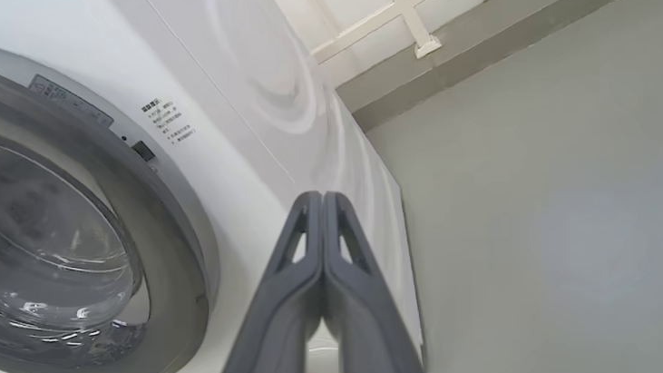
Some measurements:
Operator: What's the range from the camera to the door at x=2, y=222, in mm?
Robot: 569
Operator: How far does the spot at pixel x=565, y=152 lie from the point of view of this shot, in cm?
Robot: 74.7
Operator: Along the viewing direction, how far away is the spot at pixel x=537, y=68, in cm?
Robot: 96.6
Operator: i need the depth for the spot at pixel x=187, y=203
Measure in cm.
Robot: 42.0
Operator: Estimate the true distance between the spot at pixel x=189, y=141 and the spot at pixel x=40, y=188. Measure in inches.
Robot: 10.4
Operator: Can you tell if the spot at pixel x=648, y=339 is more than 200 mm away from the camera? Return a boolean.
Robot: true
